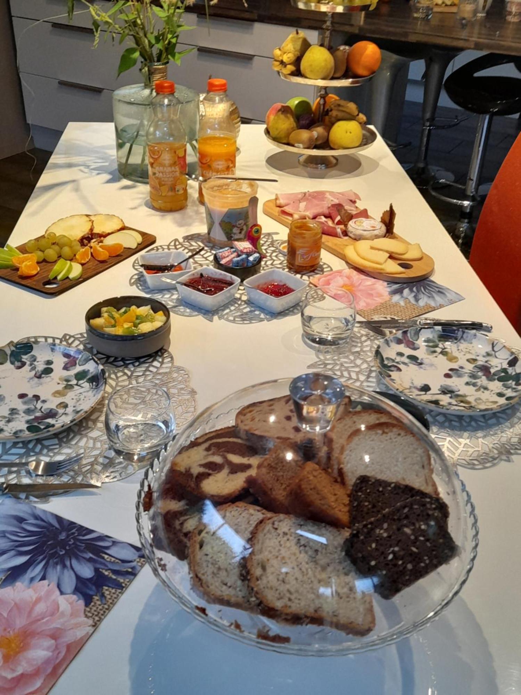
So how long's the woven silver placemat @ column 205, row 258 (feet)? Reply in plain English.
=> Around 1 foot long.
Find the depth of the table knife @ column 430, row 324. Give it in feet. Reply in plain English.
=> 5 feet or so.
If I'm looking through this camera, how far away is the woven silver placemat @ column 205, row 258 (feet)? Reply in plain English.
=> Around 6 feet.
